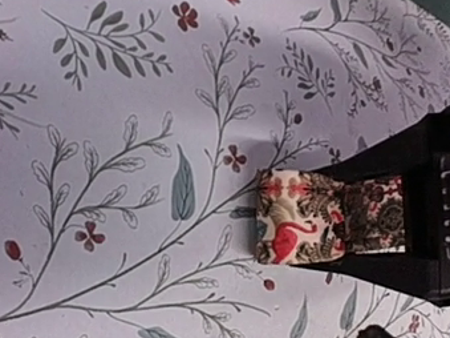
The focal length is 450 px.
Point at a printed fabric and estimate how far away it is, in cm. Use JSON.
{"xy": [315, 218], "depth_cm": 20.6}
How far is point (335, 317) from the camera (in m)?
0.246
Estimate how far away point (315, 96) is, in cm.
27.9
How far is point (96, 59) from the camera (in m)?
0.203
